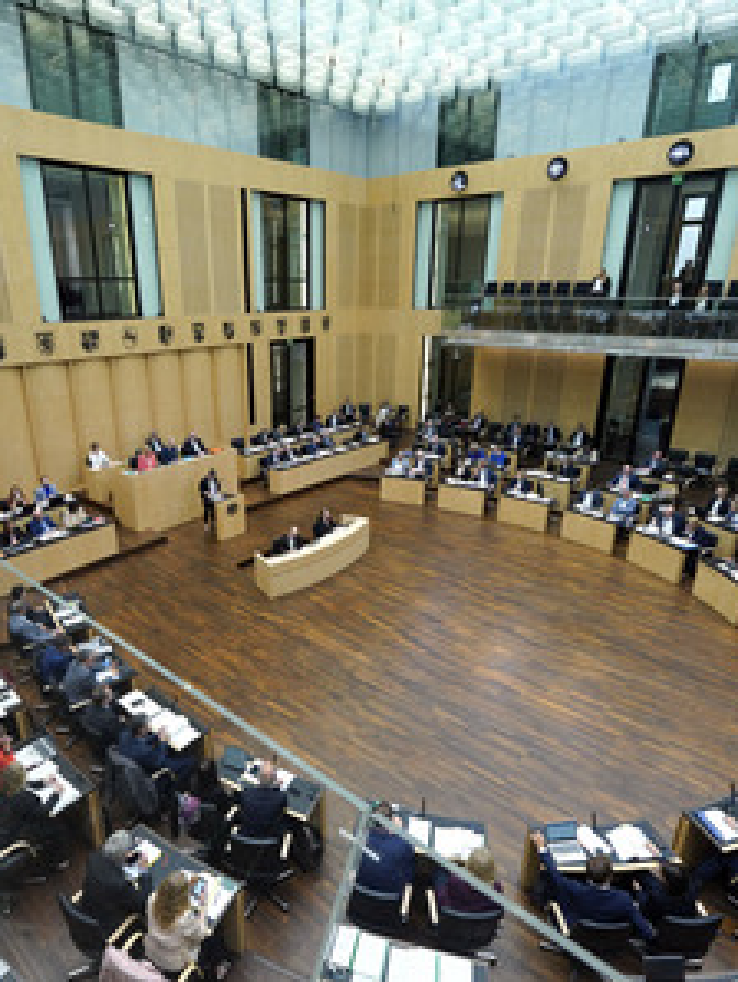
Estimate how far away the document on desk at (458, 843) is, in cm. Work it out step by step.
Edge pixels: (433, 839), (484, 845)
True size ≈ 38.8 cm
Size in the image = √((484 − 433)² + (845 − 839)²) = 51 px
Focal length ≈ 650 px
Depth = focal length × true size / size in the image = 650 × 38.8 / 51 = 494.5 cm
